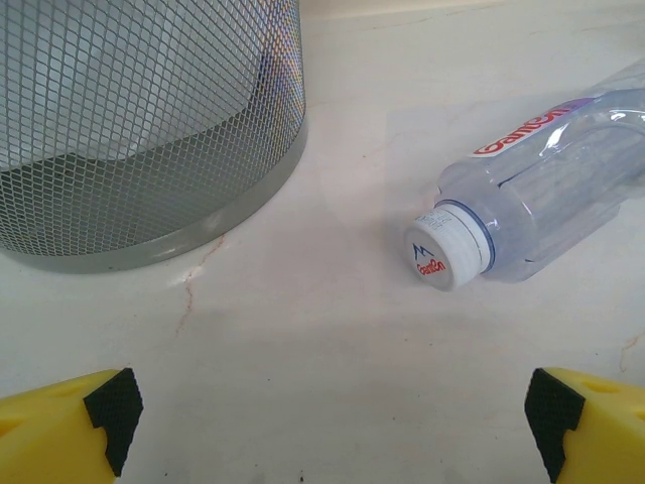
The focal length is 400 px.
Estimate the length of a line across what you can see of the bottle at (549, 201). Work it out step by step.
Physical size: about 5.6 cm
Edge pixels: (510, 132), (574, 244)
Apparent size = sqrt((574 - 510)^2 + (244 - 132)^2) = 129 px
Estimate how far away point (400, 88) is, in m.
0.283
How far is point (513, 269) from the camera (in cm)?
16.1
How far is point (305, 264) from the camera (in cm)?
19.2
